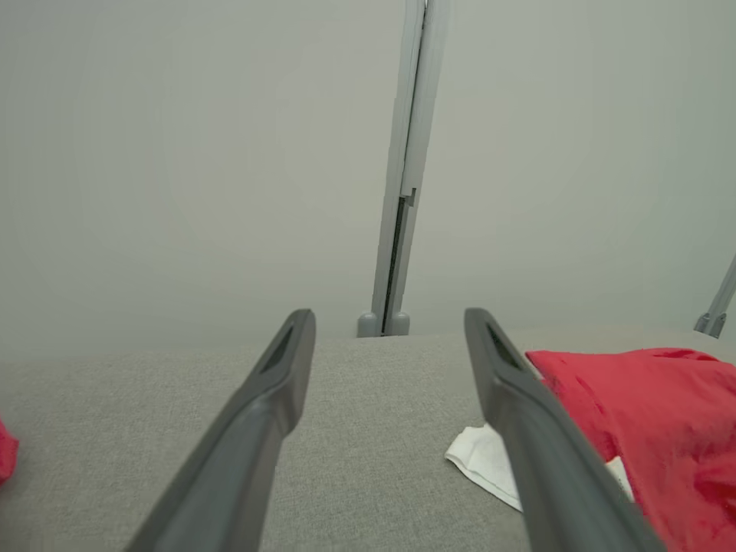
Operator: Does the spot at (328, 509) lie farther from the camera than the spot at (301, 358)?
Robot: Yes
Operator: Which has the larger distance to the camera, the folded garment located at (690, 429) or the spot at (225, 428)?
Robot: folded garment located at (690, 429)
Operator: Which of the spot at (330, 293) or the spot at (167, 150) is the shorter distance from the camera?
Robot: spot at (167, 150)
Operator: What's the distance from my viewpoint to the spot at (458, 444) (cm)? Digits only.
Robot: 27.8
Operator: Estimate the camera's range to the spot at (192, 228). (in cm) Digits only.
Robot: 66.0
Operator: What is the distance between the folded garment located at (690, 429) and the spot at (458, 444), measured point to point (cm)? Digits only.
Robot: 15.7
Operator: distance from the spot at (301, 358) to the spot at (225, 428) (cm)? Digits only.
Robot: 2.5
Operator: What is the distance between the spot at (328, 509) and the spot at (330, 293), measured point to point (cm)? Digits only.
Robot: 54.5
